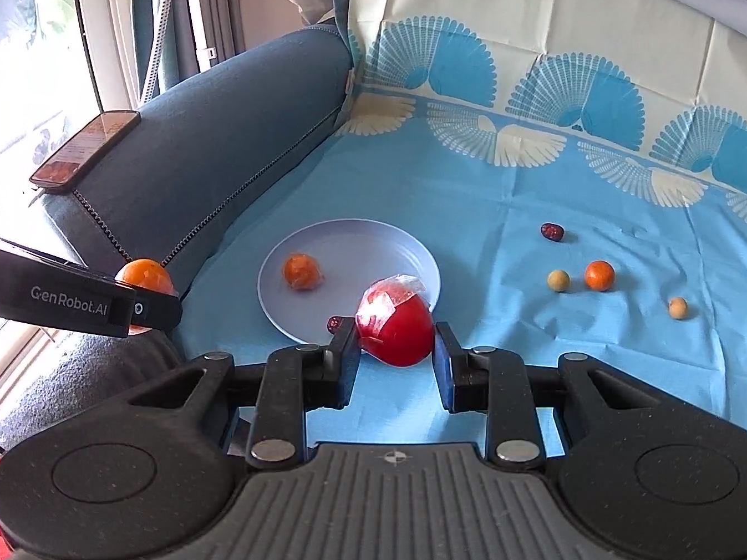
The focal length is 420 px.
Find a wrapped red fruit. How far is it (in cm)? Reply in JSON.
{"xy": [400, 327], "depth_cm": 13.1}
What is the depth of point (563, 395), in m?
0.085
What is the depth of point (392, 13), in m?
0.715
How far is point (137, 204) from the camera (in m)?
0.375
